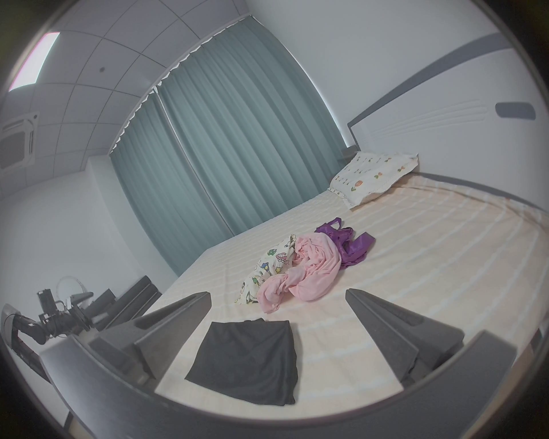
please estimate depth for point (255, 348)
A. 15.2 cm
B. 28.5 cm
B.
How far away from the viewer does point (293, 254) sit?
A. 34.7 cm
B. 91.1 cm
C. 56.2 cm
D. 147.5 cm
C.
Is point (188, 161) at less than 83 cm from the camera?
A. Yes
B. No
B.
How far apart, point to point, are point (344, 336) and point (277, 309)?
A. 2.1 cm
B. 4.6 cm
C. 21.4 cm
D. 9.9 cm
C.
Between point (373, 127) and point (293, 254), how far is it?
A. 234.1 cm
B. 364.6 cm
C. 96.5 cm
D. 150.3 cm
C.
What's the depth to point (344, 336)?
A. 14.1 cm
B. 8.3 cm
C. 23.8 cm
C.
